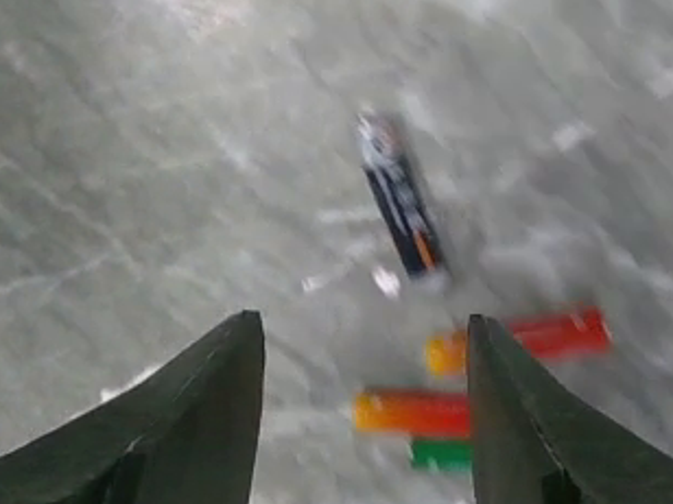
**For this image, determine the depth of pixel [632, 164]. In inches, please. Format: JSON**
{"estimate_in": 7.5}

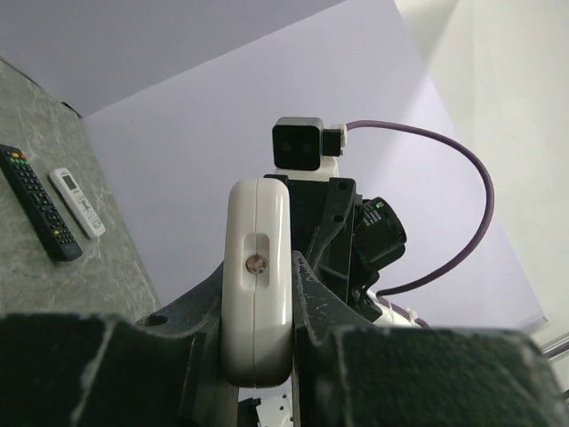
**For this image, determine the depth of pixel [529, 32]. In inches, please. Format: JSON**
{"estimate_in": 40.1}

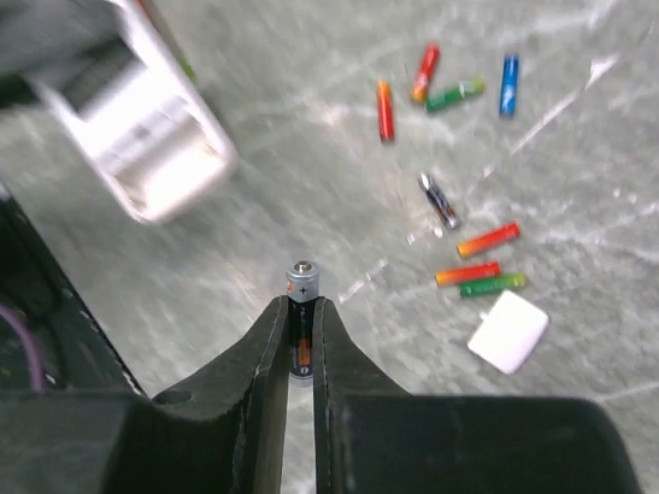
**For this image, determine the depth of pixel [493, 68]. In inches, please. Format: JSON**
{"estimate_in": 13.9}

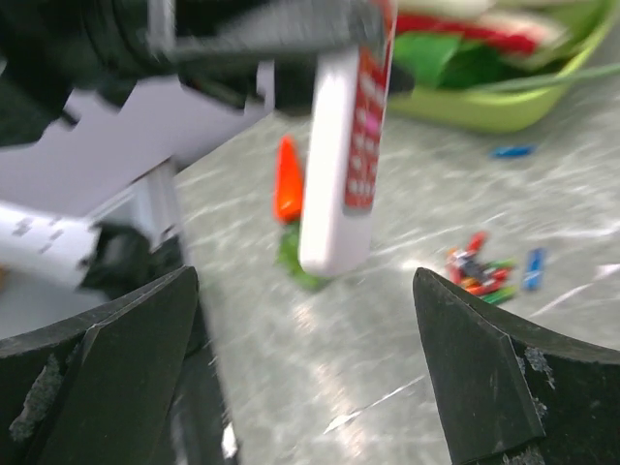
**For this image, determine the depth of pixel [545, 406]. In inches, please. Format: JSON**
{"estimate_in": 2.5}

